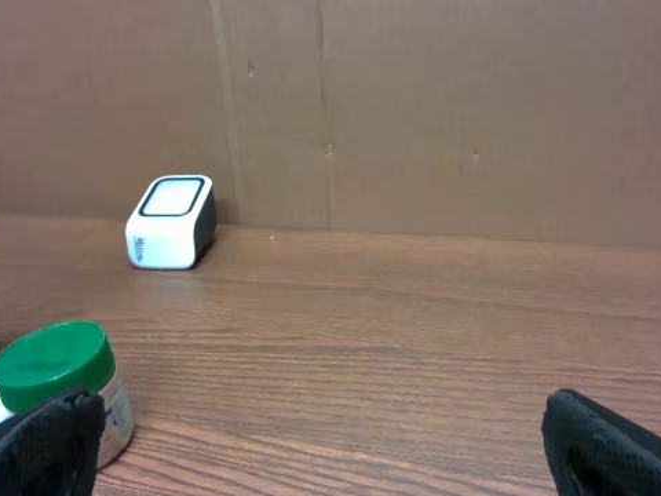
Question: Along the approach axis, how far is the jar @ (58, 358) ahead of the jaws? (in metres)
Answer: 0.151 metres

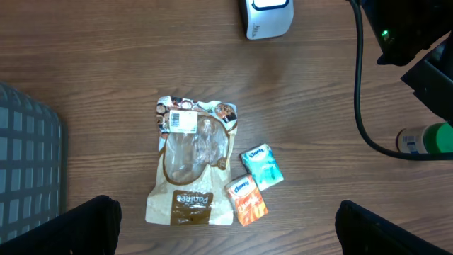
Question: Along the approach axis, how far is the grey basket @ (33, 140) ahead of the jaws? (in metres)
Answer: 0.200 metres

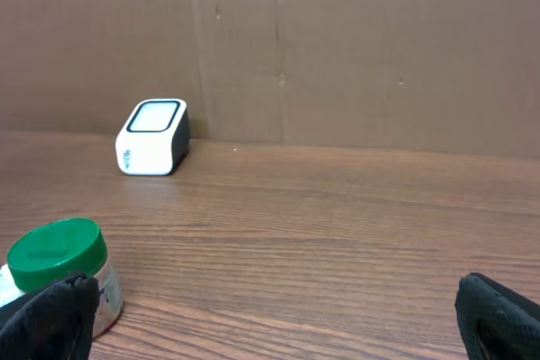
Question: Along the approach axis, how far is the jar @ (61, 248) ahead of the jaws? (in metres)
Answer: 0.151 metres

